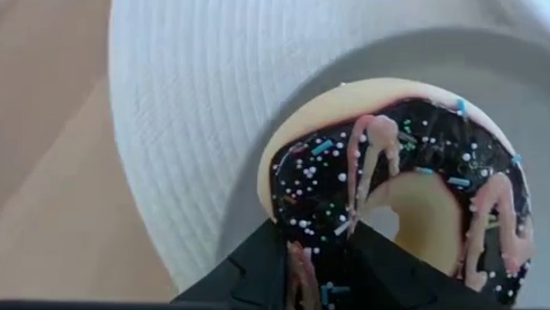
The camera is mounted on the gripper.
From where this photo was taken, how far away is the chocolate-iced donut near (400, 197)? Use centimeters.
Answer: 9.1 cm
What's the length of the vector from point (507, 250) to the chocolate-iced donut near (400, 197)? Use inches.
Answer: 1.2 in
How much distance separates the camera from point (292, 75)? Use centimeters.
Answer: 15.9 cm
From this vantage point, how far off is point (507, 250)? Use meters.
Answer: 0.091 m
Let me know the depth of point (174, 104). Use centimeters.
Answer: 14.8 cm
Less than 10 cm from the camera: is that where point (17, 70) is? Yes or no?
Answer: No
